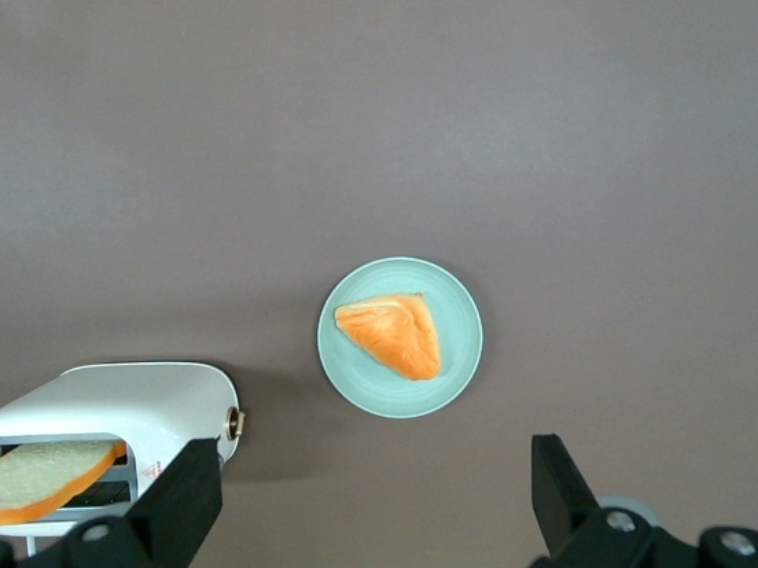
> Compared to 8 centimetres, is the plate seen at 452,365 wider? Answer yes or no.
yes
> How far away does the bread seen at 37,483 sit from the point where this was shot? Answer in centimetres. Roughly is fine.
47 centimetres
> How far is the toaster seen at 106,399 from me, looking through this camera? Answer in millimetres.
542 millimetres
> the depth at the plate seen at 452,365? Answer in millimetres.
659 millimetres
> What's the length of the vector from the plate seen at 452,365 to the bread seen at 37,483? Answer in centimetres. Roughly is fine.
43 centimetres
